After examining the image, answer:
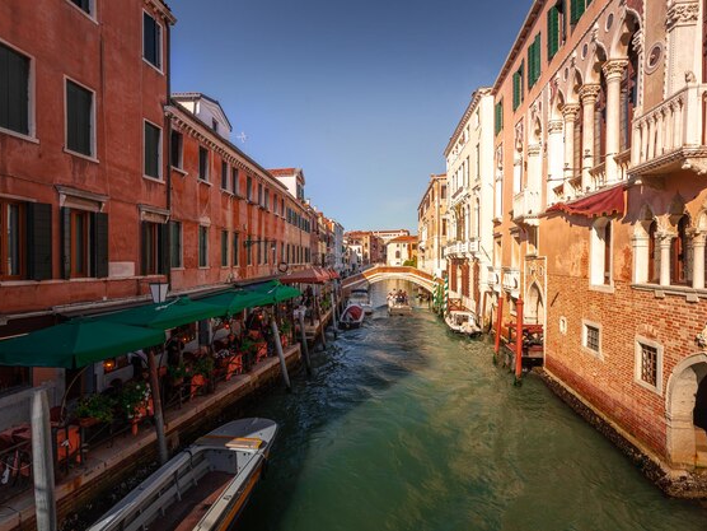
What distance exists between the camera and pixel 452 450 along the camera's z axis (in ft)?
34.0

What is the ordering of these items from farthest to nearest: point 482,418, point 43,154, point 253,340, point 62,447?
point 253,340 → point 482,418 → point 43,154 → point 62,447

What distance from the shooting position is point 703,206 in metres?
7.06

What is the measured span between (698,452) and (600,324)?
11.5ft

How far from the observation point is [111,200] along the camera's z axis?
942 centimetres

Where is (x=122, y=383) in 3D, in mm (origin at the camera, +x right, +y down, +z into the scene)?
(-4727, 2421, 8530)

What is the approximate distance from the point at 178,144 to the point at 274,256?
11418mm

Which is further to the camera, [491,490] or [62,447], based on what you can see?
[491,490]

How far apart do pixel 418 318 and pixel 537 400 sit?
19595 mm

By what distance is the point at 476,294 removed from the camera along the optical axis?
88.3 ft

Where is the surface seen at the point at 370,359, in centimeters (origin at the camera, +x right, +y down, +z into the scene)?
(78, 438, 1987)

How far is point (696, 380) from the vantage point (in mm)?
7467

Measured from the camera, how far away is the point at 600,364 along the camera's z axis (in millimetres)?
10510

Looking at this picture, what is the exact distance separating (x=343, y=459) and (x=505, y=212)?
50.2ft

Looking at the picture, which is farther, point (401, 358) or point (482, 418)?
point (401, 358)

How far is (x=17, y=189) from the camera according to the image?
7040mm

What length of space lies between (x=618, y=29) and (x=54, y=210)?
1263cm

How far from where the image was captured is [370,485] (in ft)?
28.3

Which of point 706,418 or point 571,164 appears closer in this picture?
point 706,418

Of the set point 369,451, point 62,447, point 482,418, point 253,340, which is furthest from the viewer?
point 253,340

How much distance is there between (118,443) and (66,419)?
46.2 inches

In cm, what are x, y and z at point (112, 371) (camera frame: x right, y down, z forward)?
(-563, 247, 973)

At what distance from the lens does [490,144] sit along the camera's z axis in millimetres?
24482
